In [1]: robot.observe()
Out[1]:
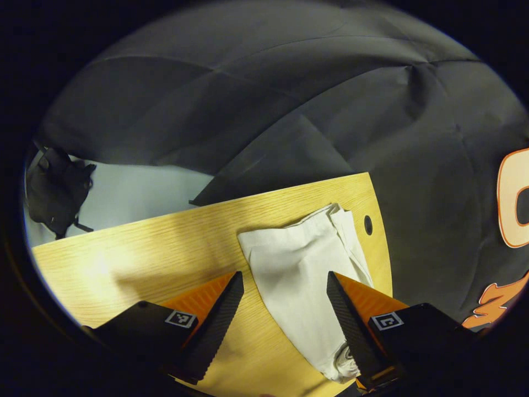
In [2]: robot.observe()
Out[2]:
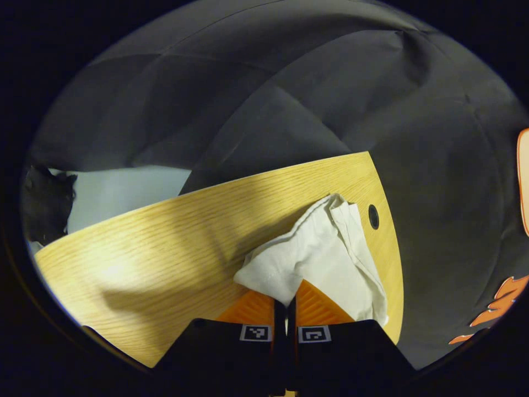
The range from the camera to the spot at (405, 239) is 22.2 centimeters.
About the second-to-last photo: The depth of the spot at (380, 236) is 31.9 centimeters.
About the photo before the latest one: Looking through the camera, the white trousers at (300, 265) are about 18.4 centimeters away.
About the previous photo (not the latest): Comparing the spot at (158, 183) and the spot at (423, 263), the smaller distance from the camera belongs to the spot at (423, 263).
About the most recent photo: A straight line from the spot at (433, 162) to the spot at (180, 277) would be 31.9 centimeters long.
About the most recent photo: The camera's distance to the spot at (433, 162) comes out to 15.7 centimeters.
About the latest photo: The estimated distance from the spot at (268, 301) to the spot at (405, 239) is 27.1 centimeters.
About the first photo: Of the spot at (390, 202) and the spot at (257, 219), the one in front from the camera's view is the spot at (257, 219).
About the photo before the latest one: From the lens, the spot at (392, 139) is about 25.5 centimeters away.
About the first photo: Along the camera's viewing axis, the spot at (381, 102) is 24.5 centimeters out.
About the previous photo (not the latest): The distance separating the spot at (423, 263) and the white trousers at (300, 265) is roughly 30.0 centimeters.
